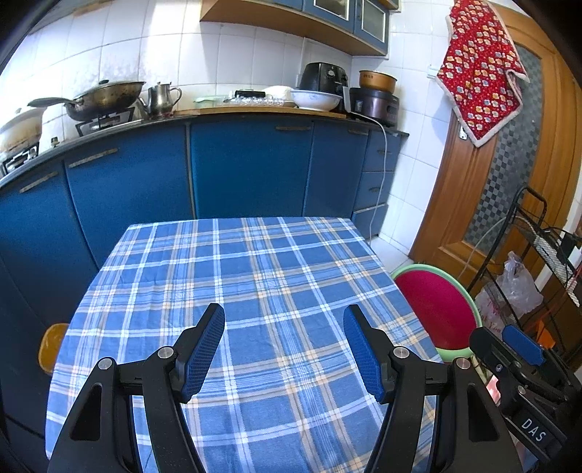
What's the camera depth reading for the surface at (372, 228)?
1446 mm
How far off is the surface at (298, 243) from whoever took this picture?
454 mm
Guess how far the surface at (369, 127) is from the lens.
915 mm
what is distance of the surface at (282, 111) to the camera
619 mm
